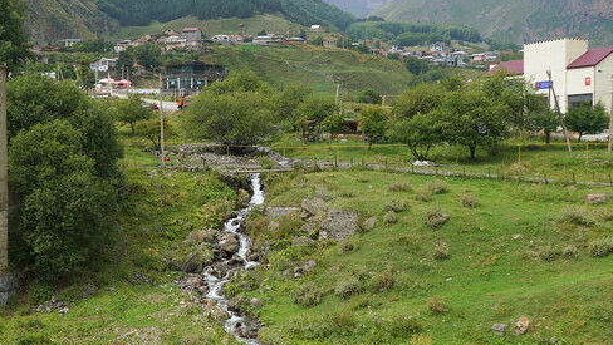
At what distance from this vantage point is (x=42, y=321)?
88.0ft

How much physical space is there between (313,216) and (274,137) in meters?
33.7

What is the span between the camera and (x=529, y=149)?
59561 millimetres

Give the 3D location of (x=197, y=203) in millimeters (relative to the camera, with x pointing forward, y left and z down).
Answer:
(43859, 7837, 2265)

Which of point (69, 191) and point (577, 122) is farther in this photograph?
point (577, 122)

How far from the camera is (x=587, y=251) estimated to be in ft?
101

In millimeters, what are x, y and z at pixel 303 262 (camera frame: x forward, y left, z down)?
(35026, 256, 5079)

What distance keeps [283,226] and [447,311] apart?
14.4 meters

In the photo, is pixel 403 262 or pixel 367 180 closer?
pixel 403 262

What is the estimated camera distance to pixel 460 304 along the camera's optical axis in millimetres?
27940

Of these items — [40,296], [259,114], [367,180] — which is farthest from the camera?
[259,114]

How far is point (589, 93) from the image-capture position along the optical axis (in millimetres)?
74569

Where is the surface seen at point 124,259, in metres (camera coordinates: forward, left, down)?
(34.36, 10.40, 4.98)

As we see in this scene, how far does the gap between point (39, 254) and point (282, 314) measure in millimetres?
12343

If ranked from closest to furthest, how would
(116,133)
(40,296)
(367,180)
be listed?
1. (40,296)
2. (116,133)
3. (367,180)

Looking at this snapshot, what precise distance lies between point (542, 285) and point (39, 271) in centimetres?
2341

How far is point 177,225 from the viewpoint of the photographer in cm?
4053

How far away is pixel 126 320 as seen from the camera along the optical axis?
27.5 metres

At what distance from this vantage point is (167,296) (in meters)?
30.8

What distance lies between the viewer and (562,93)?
78.2m

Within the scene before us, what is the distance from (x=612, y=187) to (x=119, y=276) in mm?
30619

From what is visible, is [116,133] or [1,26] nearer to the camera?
[116,133]

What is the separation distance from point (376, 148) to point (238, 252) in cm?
3037
